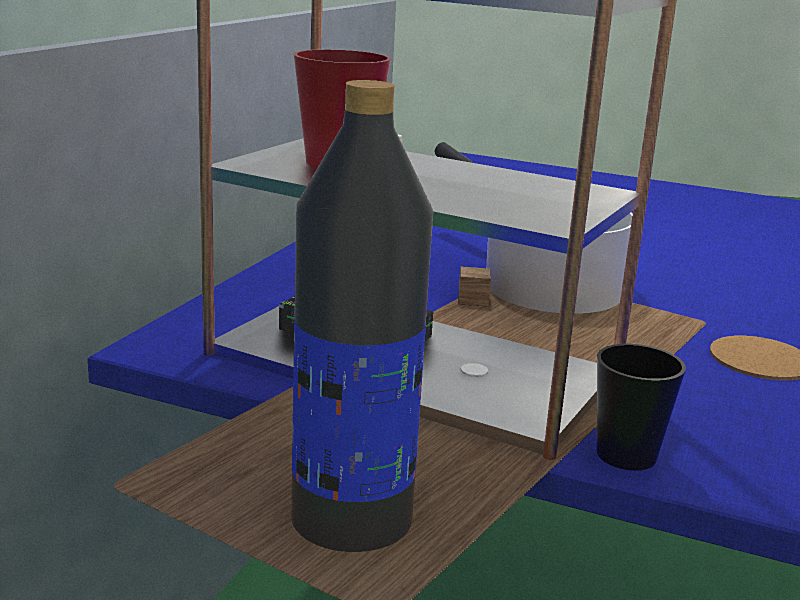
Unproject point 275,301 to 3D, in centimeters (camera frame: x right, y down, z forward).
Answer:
(-13.9, 0.2, 111.2)

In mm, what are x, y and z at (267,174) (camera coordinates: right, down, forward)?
(-118, -112, 888)

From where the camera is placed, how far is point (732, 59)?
13.423 feet

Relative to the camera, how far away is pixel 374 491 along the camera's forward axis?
0.67 metres

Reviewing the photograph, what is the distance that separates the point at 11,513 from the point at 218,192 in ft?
1.67

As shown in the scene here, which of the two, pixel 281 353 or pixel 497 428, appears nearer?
pixel 497 428

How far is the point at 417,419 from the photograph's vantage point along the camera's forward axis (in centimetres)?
68.2

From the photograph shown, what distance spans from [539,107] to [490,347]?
132.72 inches

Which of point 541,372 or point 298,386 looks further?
point 541,372

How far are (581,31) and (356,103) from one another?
3706 mm

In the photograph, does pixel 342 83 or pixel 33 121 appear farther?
pixel 33 121

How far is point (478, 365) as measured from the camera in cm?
94.6

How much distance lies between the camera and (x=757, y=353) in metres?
1.04

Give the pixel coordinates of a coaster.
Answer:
(758, 357)

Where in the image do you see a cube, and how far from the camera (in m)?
[474,286], 1.123 m

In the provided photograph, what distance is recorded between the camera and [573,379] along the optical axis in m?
0.93

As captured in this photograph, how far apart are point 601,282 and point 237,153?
57.4 cm

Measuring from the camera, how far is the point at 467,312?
111.1 centimetres

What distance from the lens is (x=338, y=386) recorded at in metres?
0.64
